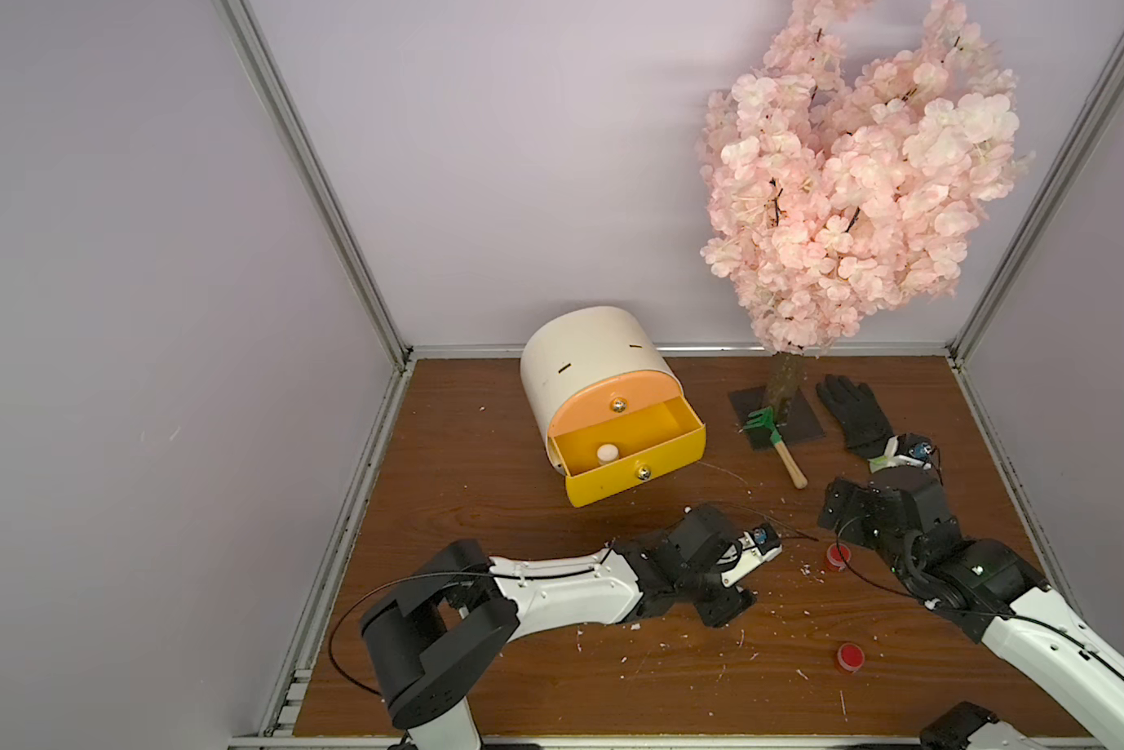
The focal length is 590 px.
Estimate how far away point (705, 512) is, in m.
0.700
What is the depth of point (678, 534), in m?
0.686
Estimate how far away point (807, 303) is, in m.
0.750
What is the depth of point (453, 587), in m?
0.488
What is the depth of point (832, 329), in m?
0.846
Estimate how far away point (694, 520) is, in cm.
67.7
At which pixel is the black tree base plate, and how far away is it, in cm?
(798, 423), 110.5 cm
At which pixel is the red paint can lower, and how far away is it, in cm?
(851, 655), 81.4 cm
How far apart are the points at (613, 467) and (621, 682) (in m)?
0.299
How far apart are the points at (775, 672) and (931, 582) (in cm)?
36.0
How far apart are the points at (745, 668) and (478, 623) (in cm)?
51.0
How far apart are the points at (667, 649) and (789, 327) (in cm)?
49.1
